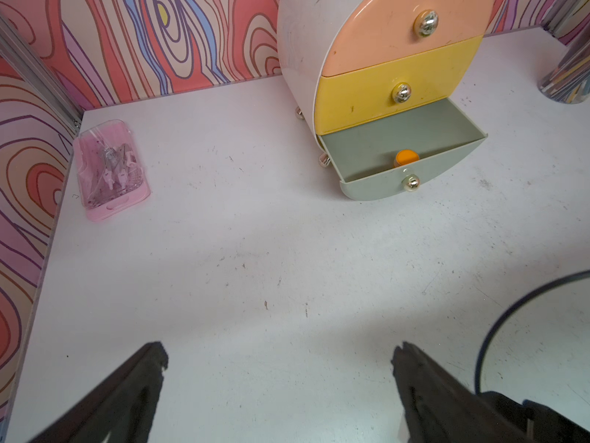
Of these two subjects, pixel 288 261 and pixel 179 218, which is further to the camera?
pixel 179 218

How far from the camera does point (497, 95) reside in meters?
0.54

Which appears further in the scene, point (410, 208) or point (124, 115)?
point (124, 115)

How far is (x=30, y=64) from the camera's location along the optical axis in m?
0.42

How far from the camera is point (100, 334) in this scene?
0.32 meters

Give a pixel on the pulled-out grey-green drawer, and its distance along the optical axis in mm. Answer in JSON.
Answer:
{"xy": [401, 130], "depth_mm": 395}

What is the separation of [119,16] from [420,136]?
56.5 centimetres

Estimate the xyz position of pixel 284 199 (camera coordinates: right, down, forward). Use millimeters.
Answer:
(-18, -35, 419)

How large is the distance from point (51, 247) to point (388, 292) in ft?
1.72

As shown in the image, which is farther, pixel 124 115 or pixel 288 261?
pixel 124 115

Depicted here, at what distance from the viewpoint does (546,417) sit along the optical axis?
0.21m

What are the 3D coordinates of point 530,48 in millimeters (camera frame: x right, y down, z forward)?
(544, -376, 609)

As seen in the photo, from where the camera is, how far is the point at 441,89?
36.3 centimetres

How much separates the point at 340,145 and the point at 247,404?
1.123 feet

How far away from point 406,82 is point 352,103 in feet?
0.24

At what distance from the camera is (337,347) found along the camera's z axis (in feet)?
1.06

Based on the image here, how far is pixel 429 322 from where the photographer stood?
338 mm

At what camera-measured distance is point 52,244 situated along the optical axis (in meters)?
0.38
